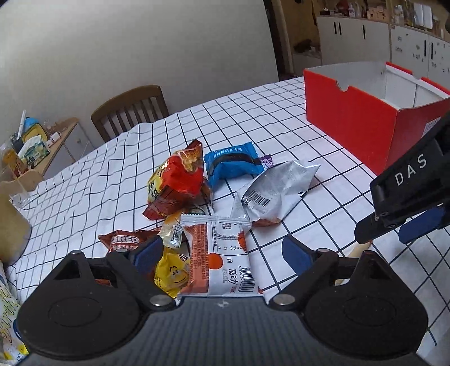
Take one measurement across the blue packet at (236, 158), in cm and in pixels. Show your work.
Actual span ≈ 4.2 cm
Edge pixels: (233, 146), (241, 175)
Span in pixels = √((241 - 233)² + (175 - 146)²) = 30 px
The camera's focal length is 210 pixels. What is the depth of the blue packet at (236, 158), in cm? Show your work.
Distance = focal length · actual span / span in pixels = 210 · 4.2 / 30 = 29.4 cm
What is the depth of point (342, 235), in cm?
19.7
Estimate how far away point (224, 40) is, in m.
0.976
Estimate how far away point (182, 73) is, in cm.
102.3
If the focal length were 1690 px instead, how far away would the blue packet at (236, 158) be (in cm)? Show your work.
Distance = focal length · actual span / span in pixels = 1690 · 4.2 / 30 = 236.6 cm
